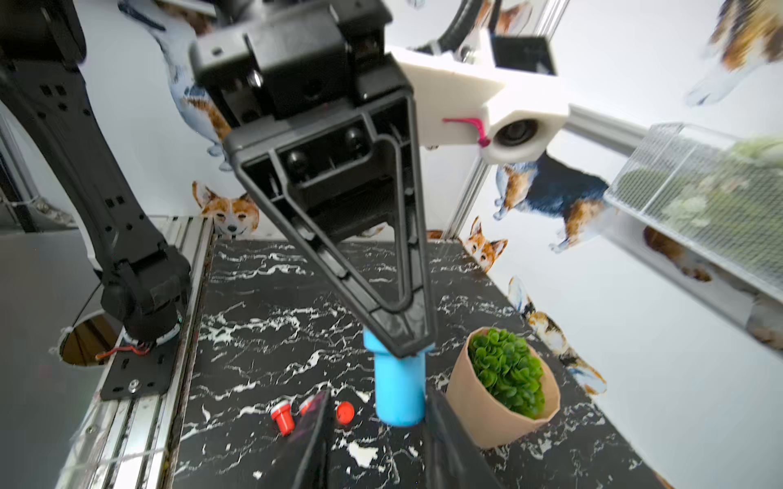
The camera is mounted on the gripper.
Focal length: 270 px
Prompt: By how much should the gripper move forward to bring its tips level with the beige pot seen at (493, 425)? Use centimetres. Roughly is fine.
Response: Looks like 17 cm.

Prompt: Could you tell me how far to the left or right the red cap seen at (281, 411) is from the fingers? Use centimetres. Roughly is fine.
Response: It's 13 cm to the left.

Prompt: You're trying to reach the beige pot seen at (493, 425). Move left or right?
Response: Easy: right.

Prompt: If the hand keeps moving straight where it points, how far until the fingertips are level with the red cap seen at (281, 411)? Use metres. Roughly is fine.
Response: Estimated 0.17 m.

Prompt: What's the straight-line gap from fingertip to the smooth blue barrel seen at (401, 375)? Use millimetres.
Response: Estimated at 15 mm.

